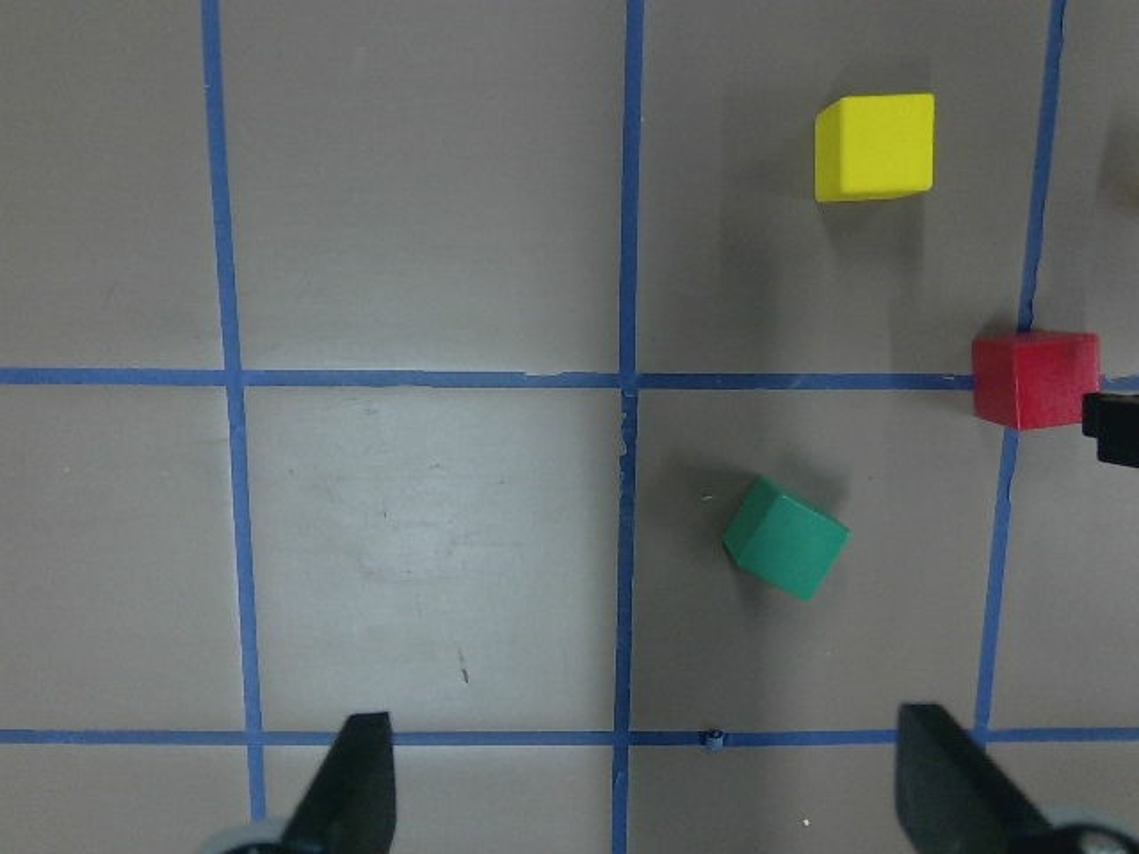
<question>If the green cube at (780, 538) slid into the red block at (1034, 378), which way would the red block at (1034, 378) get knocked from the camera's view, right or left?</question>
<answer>right</answer>
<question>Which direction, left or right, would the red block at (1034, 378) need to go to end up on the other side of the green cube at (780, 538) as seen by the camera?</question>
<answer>left</answer>
